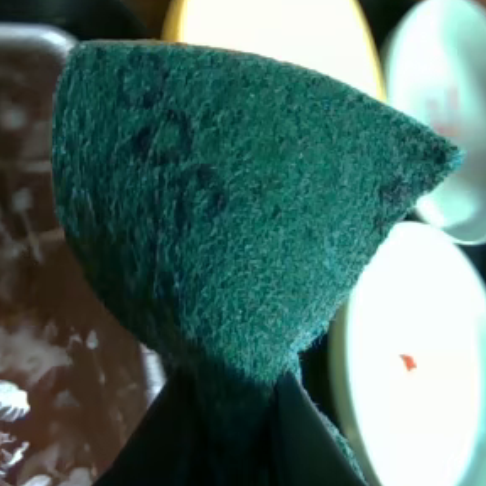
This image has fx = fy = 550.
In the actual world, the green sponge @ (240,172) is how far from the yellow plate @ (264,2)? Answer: Approx. 23.8 centimeters
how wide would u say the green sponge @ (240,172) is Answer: Approx. 5.6 centimeters
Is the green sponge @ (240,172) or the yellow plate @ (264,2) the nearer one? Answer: The green sponge
